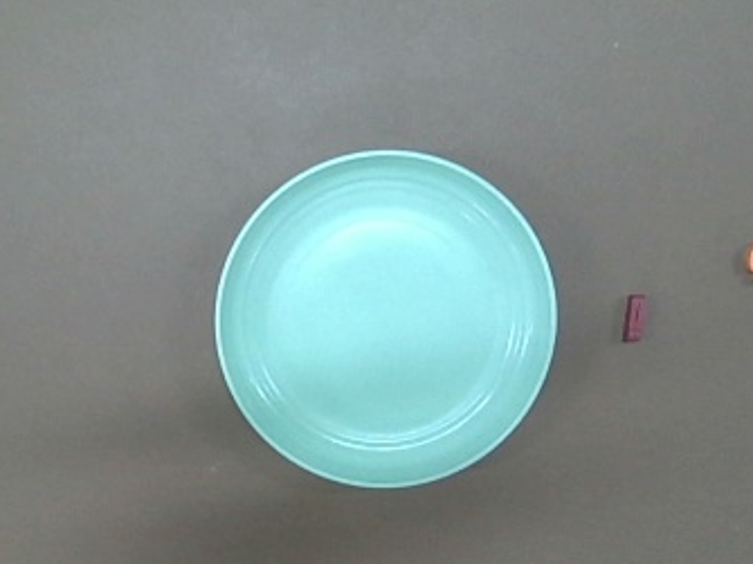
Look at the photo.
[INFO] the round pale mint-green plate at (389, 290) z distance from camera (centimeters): 52.1
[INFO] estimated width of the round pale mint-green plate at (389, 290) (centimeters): 19.7
